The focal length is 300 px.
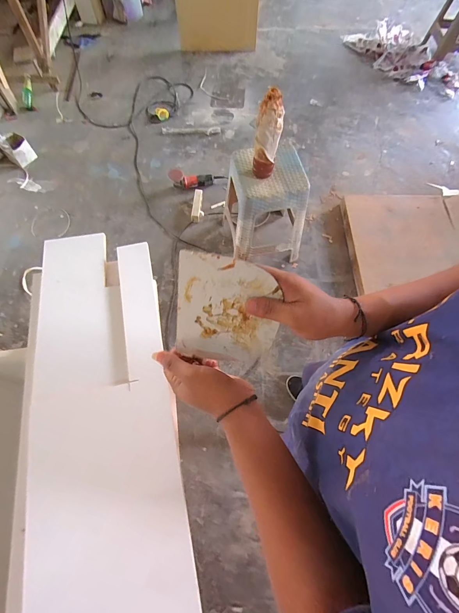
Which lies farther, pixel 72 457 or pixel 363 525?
pixel 72 457

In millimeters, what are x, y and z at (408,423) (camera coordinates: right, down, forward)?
(126, 82, 210)

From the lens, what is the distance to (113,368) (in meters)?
0.756

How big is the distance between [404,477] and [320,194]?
1.801m

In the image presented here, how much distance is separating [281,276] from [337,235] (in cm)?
150.5

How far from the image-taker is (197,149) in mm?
1903

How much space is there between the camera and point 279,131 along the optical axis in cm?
101.0

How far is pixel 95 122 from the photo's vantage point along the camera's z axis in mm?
2035

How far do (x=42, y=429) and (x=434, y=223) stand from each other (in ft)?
6.292

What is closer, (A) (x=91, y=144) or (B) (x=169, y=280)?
(B) (x=169, y=280)

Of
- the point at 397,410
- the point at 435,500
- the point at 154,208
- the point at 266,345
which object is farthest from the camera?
the point at 154,208

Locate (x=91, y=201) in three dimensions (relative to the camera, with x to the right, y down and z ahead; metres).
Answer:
(-0.823, -0.623, 1.772)

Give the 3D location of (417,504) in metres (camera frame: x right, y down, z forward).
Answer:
(0.105, 0.110, 0.166)

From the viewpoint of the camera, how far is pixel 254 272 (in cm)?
31.8

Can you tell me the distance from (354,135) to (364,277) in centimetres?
111.8

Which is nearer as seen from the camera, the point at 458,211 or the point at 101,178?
the point at 458,211

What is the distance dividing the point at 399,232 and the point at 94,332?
1499 millimetres

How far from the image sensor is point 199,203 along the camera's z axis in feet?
5.606

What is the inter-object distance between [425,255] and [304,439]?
1451mm

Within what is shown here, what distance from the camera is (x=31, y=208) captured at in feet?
5.775

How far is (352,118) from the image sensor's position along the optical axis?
204.4cm

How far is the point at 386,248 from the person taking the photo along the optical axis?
1494 millimetres

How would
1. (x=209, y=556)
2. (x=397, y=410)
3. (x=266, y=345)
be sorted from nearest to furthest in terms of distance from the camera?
(x=397, y=410)
(x=266, y=345)
(x=209, y=556)
